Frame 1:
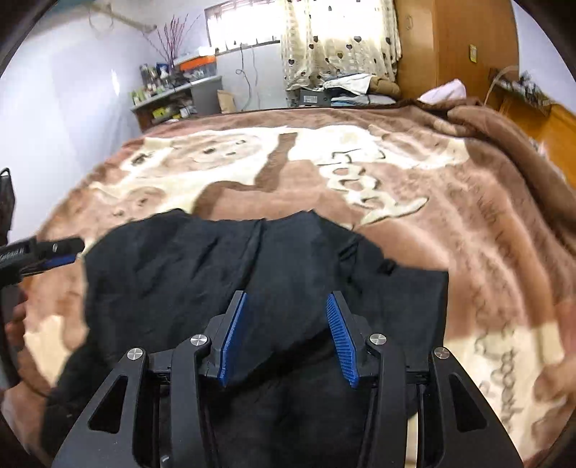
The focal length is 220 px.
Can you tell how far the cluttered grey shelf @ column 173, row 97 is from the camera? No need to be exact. 56in.
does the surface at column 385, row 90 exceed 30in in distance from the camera Yes.
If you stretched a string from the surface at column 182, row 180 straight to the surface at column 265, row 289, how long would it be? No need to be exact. 19in.
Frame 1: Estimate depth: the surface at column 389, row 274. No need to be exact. 10in.
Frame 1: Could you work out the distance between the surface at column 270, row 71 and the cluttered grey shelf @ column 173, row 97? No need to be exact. 33in.
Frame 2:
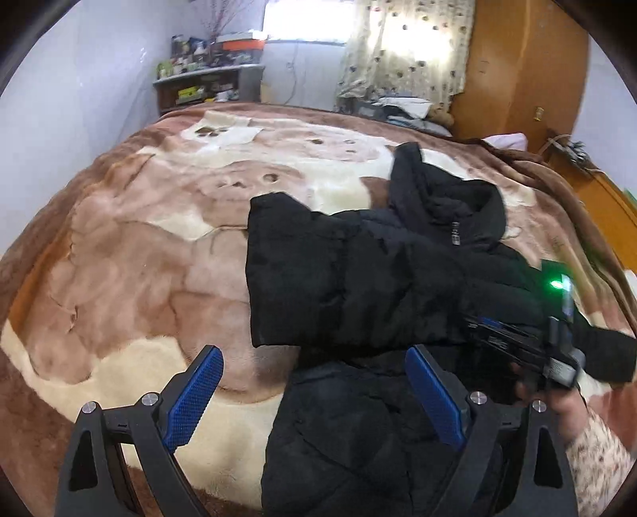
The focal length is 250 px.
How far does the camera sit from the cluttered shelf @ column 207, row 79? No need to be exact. 47in.
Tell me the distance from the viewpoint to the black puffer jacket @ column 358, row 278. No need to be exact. 9in.
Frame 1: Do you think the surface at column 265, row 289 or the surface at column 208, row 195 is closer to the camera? The surface at column 265, row 289.
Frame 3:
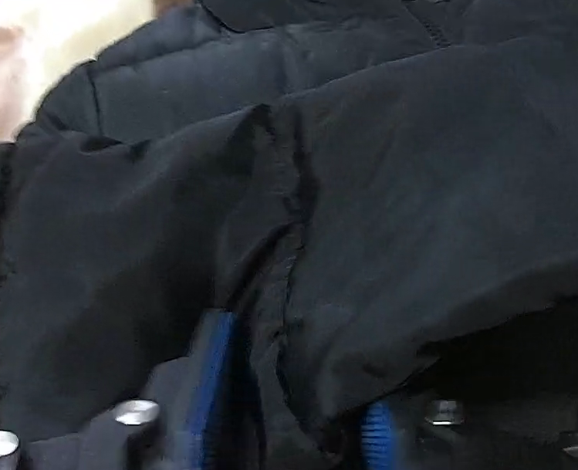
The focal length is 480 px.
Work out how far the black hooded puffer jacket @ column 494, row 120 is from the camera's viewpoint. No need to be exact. 4in.
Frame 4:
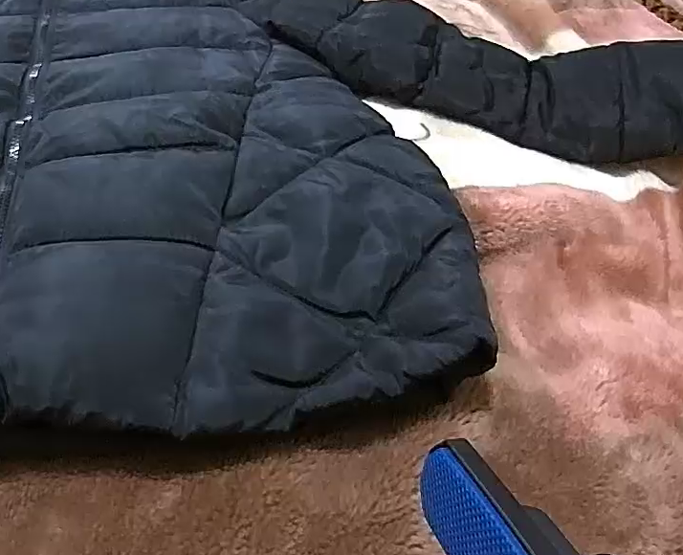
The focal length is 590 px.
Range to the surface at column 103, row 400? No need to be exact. 8in.
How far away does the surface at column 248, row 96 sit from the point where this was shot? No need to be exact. 15in.
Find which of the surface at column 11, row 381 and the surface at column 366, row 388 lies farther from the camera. The surface at column 366, row 388.
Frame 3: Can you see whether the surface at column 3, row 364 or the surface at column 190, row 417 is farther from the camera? The surface at column 3, row 364.
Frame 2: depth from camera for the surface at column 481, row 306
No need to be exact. 12in.
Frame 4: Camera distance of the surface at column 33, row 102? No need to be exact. 14in.
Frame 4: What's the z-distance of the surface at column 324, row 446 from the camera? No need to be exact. 9in.
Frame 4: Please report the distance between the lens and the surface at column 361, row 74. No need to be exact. 18in.
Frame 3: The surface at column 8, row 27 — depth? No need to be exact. 14in.
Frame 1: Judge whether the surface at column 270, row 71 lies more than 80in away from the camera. No.
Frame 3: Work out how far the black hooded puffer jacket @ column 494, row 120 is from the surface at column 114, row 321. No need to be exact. 4in.
